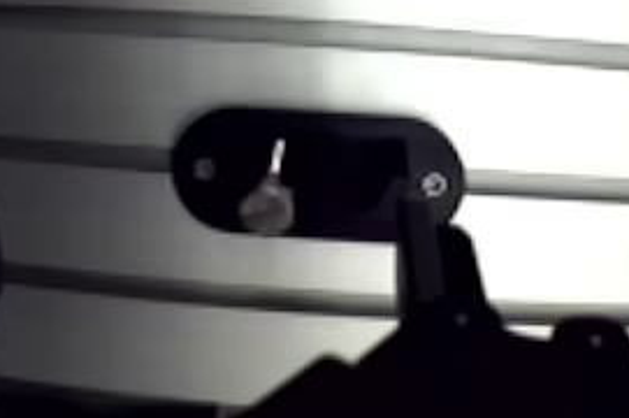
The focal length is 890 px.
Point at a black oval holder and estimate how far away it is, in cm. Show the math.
Location: (363, 159)
Edges: (171, 166), (466, 184)
Size in pixels = √((466 − 171)² + (184 − 166)²) = 296 px
True size ≈ 10.4 cm
Depth = focal length × true size ÷ size in pixels = 890 × 10.4 ÷ 296 = 31.3 cm
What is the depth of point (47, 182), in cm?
32.5
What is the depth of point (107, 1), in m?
0.314
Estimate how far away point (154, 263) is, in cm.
32.7
